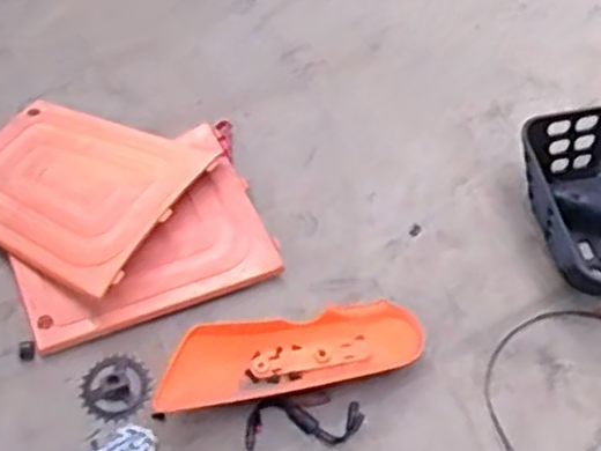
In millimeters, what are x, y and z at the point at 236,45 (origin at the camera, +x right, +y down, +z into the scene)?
(-107, -299, 1307)

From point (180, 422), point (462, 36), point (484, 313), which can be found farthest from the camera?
point (462, 36)

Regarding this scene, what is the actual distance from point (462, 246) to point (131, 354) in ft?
1.585

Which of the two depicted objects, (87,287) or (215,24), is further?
(215,24)

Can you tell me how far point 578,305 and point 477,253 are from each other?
14.9 centimetres

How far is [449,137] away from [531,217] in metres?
0.177

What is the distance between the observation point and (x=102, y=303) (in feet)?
3.324

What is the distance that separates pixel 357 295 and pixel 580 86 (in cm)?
53.4

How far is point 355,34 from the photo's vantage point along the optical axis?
1.343 m

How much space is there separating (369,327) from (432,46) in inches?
21.59

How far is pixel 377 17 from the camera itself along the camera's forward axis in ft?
4.513

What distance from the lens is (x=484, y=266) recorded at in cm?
110.6

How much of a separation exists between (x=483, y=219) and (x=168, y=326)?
0.477 m

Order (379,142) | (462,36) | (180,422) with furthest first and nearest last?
(462,36) > (379,142) > (180,422)

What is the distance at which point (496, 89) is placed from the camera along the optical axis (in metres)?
1.263

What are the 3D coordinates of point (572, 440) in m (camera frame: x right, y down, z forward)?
(0.335, 0.264, 0.977)

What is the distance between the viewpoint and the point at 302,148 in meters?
1.197

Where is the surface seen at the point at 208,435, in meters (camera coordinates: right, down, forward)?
(-0.112, 0.257, 0.959)

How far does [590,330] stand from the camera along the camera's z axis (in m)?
1.054

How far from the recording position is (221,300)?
1.050 metres

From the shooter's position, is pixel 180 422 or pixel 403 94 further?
pixel 403 94

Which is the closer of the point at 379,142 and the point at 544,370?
the point at 544,370

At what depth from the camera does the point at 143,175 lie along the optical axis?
109.0 cm
